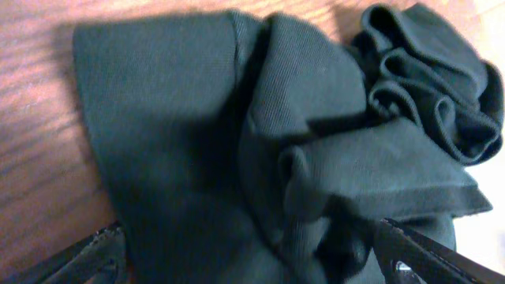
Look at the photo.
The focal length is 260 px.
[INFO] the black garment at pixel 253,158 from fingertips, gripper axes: right 1 millimetre, up 17 millimetres and forward 26 millimetres
